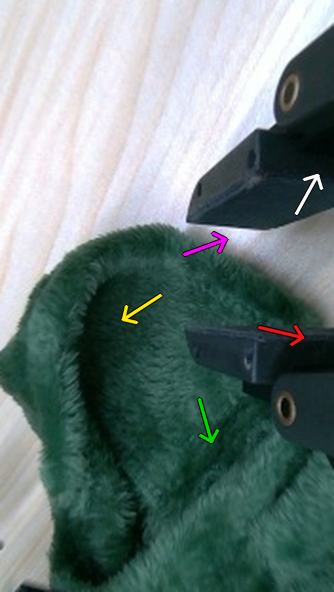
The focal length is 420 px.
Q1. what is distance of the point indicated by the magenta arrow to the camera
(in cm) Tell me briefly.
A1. 13.2 cm.

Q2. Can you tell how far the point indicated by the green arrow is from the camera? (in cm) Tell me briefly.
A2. About 11.6 cm.

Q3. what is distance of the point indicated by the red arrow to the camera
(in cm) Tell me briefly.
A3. Close to 6.8 cm.

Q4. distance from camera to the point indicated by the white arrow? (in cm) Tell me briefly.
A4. Looks like 7.1 cm.

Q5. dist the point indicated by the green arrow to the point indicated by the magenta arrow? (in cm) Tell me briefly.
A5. Approximately 6.2 cm.

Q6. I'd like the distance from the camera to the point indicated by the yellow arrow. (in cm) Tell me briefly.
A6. Estimated at 11.2 cm.

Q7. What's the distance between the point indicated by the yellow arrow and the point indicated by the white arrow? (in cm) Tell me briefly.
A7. Approximately 6.2 cm.

